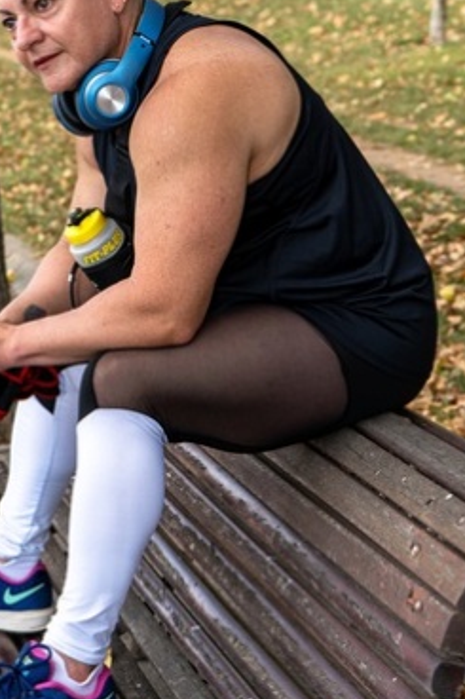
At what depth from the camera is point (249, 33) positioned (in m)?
2.88

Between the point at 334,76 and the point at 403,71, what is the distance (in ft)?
3.01

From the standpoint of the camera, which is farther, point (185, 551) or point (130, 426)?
point (185, 551)

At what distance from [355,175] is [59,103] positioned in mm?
639

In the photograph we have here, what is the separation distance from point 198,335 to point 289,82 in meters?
0.50

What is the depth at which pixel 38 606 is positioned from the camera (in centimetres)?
331

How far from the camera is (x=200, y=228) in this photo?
2.71 metres

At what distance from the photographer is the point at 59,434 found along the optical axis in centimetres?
325

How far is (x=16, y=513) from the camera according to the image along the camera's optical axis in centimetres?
330

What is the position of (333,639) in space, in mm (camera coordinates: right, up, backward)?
(172, -497, -2638)

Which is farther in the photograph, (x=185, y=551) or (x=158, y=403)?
(x=185, y=551)

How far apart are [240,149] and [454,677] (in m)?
1.00

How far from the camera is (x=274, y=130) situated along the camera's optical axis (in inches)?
109

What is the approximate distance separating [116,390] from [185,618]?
578 millimetres

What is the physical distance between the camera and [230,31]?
9.33 ft

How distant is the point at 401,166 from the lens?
33.8ft

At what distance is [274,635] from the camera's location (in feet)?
9.12

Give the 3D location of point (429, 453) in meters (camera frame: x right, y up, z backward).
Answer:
(0.34, -0.18, -2.65)

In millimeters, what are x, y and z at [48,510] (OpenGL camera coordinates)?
(-403, -350, -3303)

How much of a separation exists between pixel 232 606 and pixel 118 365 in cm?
57

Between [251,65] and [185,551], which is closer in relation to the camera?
[251,65]
